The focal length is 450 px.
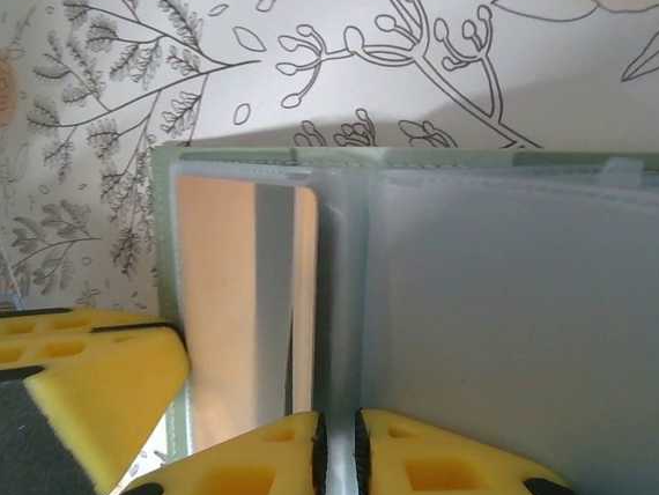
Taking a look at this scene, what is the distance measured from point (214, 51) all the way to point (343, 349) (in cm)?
8.1

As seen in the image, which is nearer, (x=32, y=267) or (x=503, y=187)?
(x=503, y=187)

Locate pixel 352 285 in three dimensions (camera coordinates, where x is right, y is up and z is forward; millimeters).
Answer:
(5, -8, 97)

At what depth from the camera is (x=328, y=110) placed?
0.324 ft

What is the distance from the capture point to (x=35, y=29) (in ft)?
0.539

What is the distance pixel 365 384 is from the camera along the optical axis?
0.099m

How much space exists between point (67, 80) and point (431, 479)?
6.56 inches

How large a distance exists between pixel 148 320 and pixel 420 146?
3.66 inches

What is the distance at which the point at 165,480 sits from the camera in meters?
0.064

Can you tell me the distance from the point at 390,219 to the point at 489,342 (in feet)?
0.097

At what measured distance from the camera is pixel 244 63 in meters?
0.110

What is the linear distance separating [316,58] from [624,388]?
8.4cm

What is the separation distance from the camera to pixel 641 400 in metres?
0.063

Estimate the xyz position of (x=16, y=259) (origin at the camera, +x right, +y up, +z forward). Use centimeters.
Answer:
(-14.0, -0.5, 20.2)

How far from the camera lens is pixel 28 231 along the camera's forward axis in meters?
0.192

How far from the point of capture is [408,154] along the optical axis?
89 mm

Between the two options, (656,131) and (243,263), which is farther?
(243,263)

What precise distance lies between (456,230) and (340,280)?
0.029 m

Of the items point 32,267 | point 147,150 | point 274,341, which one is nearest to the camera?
point 274,341

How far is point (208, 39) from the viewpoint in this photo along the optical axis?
11.6cm

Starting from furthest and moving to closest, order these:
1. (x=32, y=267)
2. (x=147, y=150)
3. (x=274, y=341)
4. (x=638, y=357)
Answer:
1. (x=32, y=267)
2. (x=147, y=150)
3. (x=274, y=341)
4. (x=638, y=357)

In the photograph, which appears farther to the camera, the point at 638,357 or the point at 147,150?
the point at 147,150

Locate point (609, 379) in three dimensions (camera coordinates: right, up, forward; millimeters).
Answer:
(41, -19, 65)
